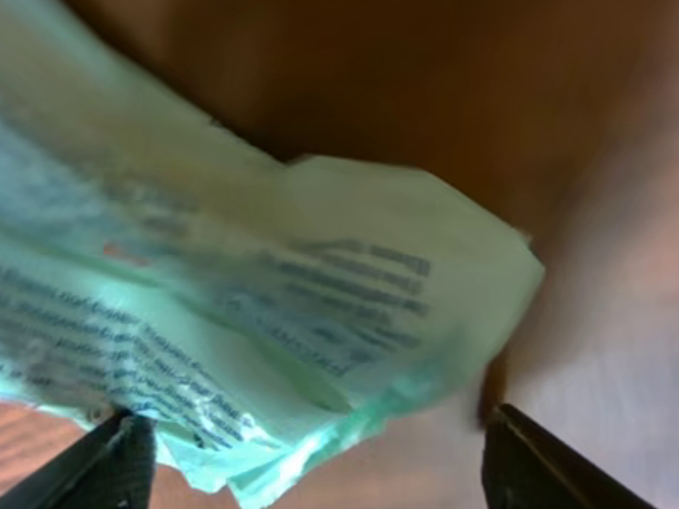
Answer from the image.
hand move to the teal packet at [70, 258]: left 3.9 centimeters, then up 3.1 centimeters, then forward 0.5 centimeters
